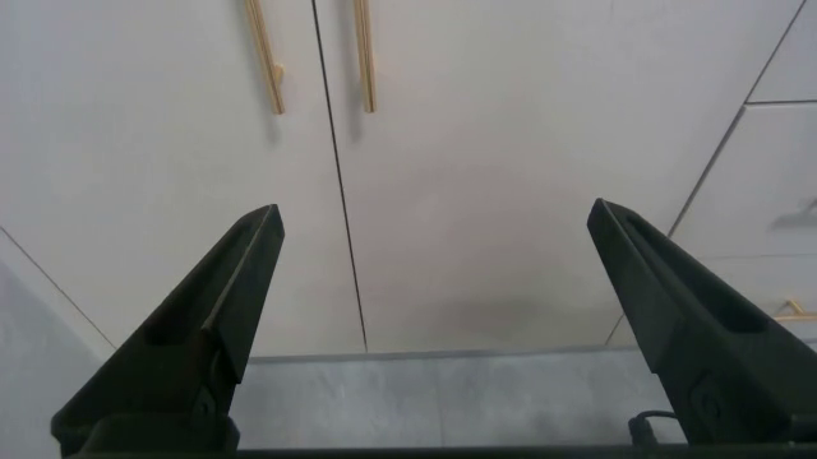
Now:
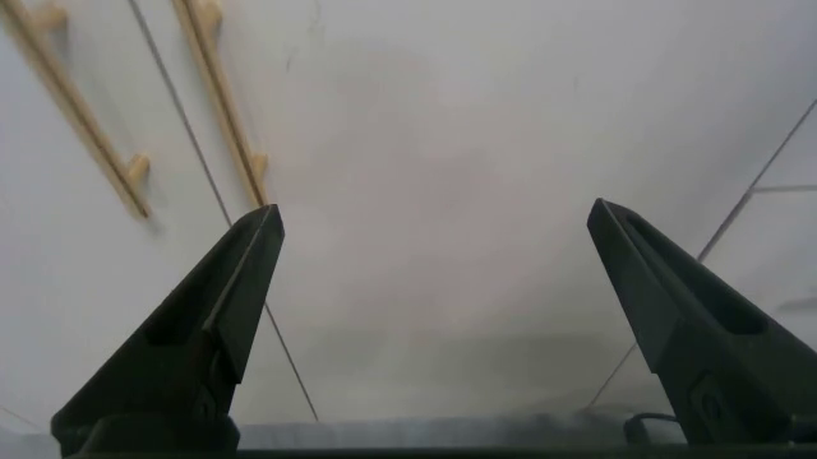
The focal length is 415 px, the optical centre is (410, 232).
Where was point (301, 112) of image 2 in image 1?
[416, 23]
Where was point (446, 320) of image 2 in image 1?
[494, 229]
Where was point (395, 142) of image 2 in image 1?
[479, 51]
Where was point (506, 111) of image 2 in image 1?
[562, 27]
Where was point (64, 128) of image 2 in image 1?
[240, 32]
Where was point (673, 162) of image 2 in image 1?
[683, 76]
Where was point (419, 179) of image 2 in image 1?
[492, 85]
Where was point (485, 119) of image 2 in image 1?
[547, 33]
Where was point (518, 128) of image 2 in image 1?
[570, 41]
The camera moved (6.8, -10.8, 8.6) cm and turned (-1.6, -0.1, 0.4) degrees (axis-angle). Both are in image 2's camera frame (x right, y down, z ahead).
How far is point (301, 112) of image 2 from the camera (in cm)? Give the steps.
Same point in image 1: (416, 23)
Lens distortion: small
Corrected for the turn = (416, 23) rotated by (1.6, 0.1, -0.4) degrees = (415, 8)
Shift in x = 415 - 301 = 114 px
Pixels from centre = 415 - 410 = 5 px
Depth = (focal length * move right - pixels from centre * move ahead) / shift = (415 * 6.8 - 5 * 8.6) / 114 = (2822 - 43) / 114 = 2779 / 114 = 24.4 cm
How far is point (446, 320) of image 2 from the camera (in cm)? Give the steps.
Same point in image 1: (494, 229)
Lens distortion: small
Corrected for the turn = (494, 229) rotated by (1.6, 0.1, -0.4) degrees = (495, 217)
Shift in y = 217 - 320 = -103 px
Pixels from centre = 217 - 232 = -15 px
Depth = (focal length * move down - pixels from centre * move ahead) / shift = (415 * (-10.8) - (-15) * 8.6) / (-103) = (-4482 - (-129)) / (-103) = -4353 / (-103) = 42.3 cm
